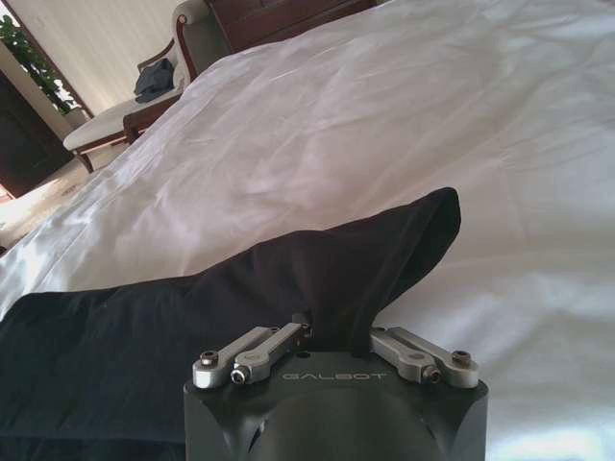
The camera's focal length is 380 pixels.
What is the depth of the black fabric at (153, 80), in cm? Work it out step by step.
Physical size ≈ 38.4 cm
Edge pixels: (135, 90), (173, 71)
Size in pixels = √((173 - 135)² + (90 - 71)²) = 42 px
Distance = focal length · physical size / size in pixels = 380 · 38.4 / 42 = 347.4 cm
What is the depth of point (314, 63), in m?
0.909
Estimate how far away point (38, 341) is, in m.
0.396
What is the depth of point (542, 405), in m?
0.209
